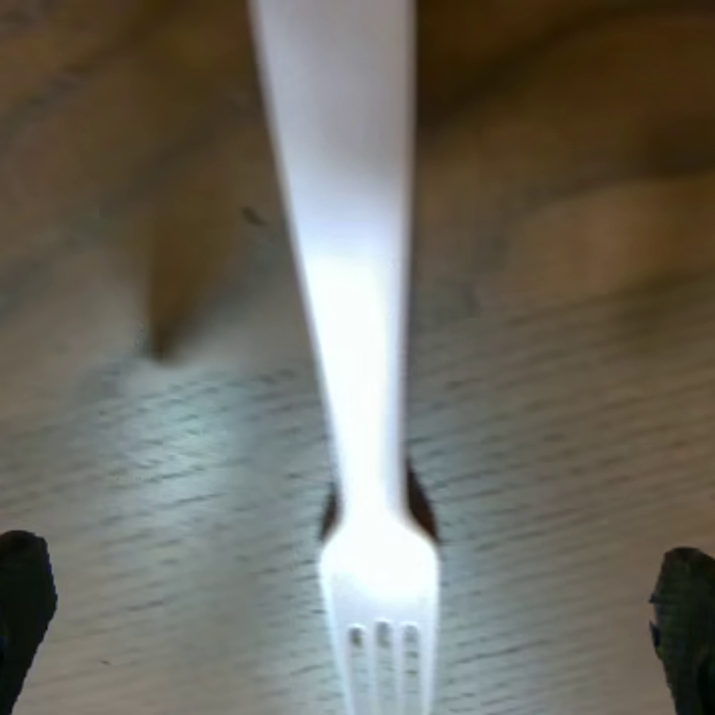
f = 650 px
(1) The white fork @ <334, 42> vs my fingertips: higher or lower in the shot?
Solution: higher
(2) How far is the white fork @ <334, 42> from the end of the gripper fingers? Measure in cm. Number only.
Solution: 8.0
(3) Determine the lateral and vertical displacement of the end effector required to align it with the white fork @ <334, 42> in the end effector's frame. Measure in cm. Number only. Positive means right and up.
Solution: [-0.2, 7.4]
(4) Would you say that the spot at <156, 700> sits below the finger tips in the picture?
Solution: yes
